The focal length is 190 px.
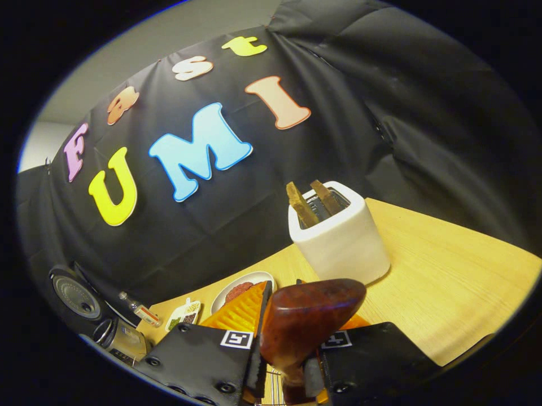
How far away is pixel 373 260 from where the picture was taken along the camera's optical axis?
225 millimetres

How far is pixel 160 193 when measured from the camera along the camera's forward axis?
0.589 m

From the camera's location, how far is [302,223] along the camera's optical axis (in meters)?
0.270

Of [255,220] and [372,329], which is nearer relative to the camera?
[372,329]

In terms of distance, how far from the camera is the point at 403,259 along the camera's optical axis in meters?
0.243

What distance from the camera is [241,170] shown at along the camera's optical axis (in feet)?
2.001

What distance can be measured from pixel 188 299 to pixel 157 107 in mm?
873

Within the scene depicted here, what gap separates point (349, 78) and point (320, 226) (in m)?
0.774

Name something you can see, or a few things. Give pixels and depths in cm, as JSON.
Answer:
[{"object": "wooden spoon", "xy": [309, 321], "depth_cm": 5.1}]

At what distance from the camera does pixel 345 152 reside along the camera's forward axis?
0.641m

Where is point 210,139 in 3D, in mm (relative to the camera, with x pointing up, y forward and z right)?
(259, 593, -223)

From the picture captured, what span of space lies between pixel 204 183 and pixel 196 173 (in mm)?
52

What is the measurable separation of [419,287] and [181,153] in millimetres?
772

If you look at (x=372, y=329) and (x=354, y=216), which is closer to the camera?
(x=372, y=329)

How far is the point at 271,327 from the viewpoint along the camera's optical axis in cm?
5.4

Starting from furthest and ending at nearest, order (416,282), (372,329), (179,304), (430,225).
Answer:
(179,304) > (430,225) > (416,282) > (372,329)

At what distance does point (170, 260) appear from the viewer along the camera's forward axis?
609 mm

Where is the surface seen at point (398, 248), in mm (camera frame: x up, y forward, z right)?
(-100, 276, 244)
